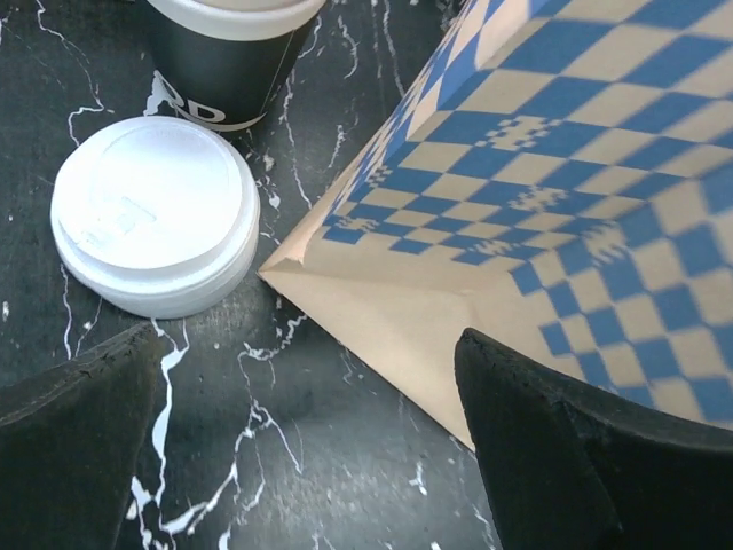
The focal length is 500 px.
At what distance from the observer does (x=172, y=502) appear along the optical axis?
0.219 m

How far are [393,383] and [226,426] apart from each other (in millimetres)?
88

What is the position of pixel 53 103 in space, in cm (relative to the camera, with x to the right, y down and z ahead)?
(-15.9, -8.7, 23.5)

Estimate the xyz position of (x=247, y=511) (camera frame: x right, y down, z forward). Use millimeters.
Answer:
(-57, 113, 229)

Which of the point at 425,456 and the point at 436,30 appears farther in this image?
the point at 436,30

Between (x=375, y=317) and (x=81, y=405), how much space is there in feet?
0.581

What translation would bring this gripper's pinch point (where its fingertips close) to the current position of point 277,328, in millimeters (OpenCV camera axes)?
(-27, 8, 102)

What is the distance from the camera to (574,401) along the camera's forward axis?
9.2 cm

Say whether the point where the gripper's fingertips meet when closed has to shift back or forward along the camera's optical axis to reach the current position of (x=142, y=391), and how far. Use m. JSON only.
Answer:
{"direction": "back", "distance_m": 0.019}

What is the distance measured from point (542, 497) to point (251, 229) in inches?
6.48

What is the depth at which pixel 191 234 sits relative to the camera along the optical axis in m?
0.202

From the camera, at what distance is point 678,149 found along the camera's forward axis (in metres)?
0.148

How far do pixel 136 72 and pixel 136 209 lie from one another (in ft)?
0.326

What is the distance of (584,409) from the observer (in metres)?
0.087

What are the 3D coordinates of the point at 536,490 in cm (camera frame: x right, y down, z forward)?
(3.3, 4.2, 10.0)

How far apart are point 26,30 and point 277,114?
0.136m

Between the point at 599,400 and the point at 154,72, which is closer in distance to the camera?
the point at 599,400

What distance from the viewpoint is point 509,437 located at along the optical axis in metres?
0.113

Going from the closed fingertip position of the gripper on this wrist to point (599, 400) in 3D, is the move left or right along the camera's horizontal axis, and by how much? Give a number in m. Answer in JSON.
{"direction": "right", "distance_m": 0.060}

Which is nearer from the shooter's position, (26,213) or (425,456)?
(26,213)

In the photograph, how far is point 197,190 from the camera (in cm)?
20.9

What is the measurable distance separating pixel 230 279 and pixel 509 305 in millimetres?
135

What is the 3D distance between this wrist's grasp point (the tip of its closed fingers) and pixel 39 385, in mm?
74

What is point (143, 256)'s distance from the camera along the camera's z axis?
19.3 cm

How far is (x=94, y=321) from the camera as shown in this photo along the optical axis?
223 mm

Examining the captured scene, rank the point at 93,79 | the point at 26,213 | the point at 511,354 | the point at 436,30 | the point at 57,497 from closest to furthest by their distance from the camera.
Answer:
1. the point at 57,497
2. the point at 511,354
3. the point at 26,213
4. the point at 93,79
5. the point at 436,30

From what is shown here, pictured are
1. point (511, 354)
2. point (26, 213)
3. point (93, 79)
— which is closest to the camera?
point (511, 354)
